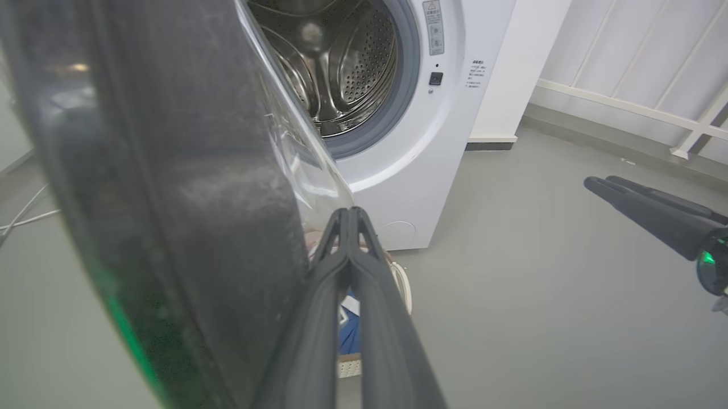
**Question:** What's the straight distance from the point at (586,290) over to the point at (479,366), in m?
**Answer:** 0.419

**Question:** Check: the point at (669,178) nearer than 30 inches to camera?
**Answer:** no

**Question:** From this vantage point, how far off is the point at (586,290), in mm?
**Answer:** 742

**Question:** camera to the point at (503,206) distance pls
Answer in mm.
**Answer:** 1013

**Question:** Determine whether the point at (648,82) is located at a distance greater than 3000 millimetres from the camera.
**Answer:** no

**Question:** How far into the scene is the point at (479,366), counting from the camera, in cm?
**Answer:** 57.4

